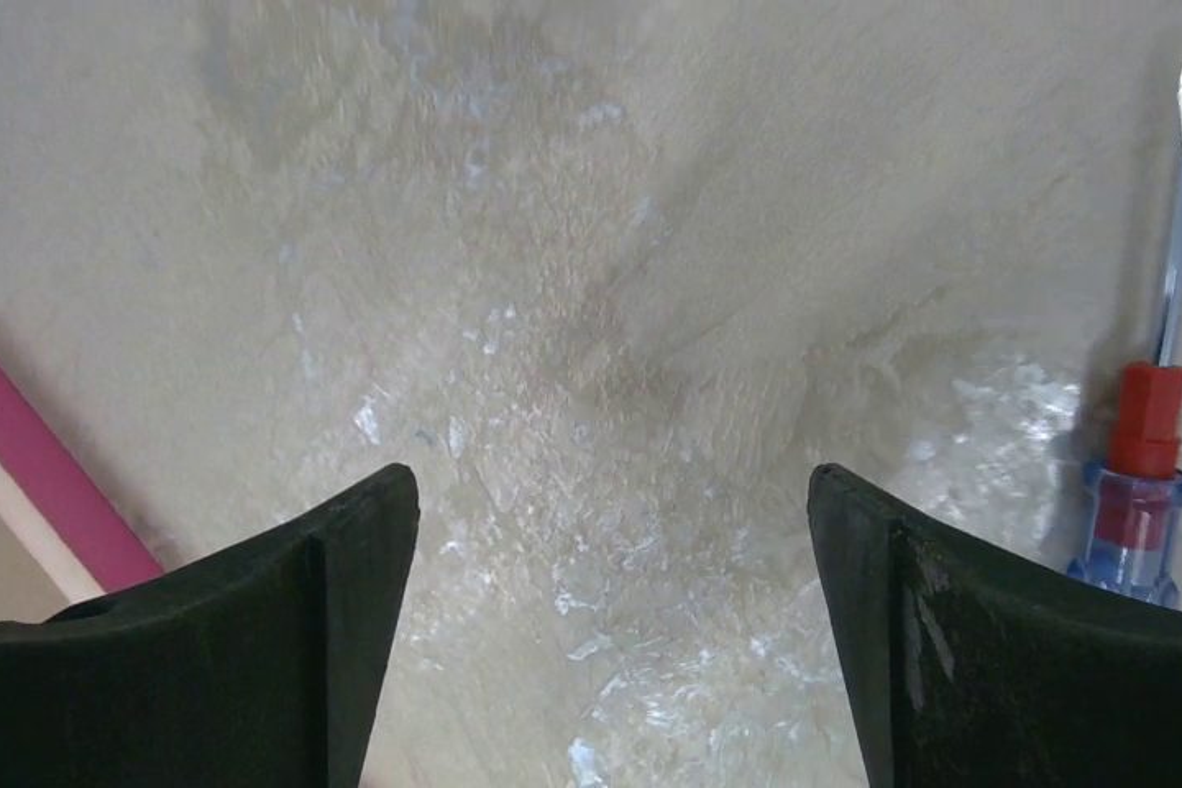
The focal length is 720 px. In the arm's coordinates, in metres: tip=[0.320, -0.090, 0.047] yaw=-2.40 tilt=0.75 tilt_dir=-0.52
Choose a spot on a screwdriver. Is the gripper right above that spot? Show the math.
Screwdriver: at (1141, 491)
Going straight down, the gripper lands at: (651, 441)
Gap right in the picture ≈ 0.109 m
Gap up in the picture ≈ -0.004 m
Picture right, in the arm's axes = (cos(yaw), sin(yaw)) = (cos(-2.40), sin(-2.40)) = (-0.737, -0.675)
Picture up, in the arm's axes = (-sin(yaw), cos(yaw)) = (0.675, -0.737)
Move = gap right × picture right + gap up × picture up = 0.109 × (-0.737, -0.675) + (-0.004) × (0.675, -0.737) = (-0.083, -0.071) m
New position = tip + move = (0.320, -0.090) + (-0.083, -0.071) = (0.237, -0.161) m
Distance to move = √((-0.083)² + (-0.071)²) = 0.109 m
Lined up (within 0.02 m)? 0.109 ≥ 0.02, so no
